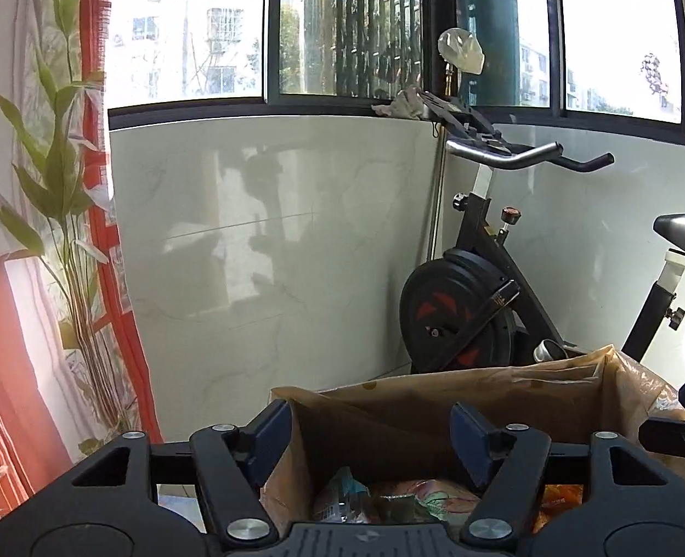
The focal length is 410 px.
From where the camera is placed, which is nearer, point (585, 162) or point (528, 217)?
point (585, 162)

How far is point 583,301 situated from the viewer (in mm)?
1149

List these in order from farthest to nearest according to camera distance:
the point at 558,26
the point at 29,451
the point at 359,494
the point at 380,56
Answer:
the point at 380,56
the point at 558,26
the point at 29,451
the point at 359,494

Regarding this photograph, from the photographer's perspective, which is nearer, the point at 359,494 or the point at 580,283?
the point at 359,494

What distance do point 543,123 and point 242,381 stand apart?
4.312 feet

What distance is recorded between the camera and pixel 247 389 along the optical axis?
1.276m

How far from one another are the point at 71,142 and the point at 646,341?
4.096ft

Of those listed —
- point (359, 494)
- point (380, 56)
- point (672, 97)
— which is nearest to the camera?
point (359, 494)

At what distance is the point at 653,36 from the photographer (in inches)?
32.47

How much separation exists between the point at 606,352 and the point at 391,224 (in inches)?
46.72

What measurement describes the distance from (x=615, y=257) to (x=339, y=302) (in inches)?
36.16

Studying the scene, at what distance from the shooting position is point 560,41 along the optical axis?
1.126 m

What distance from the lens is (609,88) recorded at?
1.034 m

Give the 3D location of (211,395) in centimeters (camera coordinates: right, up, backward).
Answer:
(-41.1, -35.8, -120.2)

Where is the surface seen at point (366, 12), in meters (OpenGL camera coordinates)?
(0.078, 1.066, -1.396)

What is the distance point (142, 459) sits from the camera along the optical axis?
7.8 cm

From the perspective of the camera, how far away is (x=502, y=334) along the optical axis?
1101mm

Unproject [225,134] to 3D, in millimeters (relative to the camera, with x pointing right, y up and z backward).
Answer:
(-322, 396, -1045)

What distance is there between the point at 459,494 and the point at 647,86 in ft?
4.322

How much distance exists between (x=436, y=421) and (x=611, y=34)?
4.561 ft

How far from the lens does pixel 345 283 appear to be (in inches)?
55.51

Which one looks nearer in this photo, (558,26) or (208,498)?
(208,498)

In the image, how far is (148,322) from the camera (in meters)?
1.032
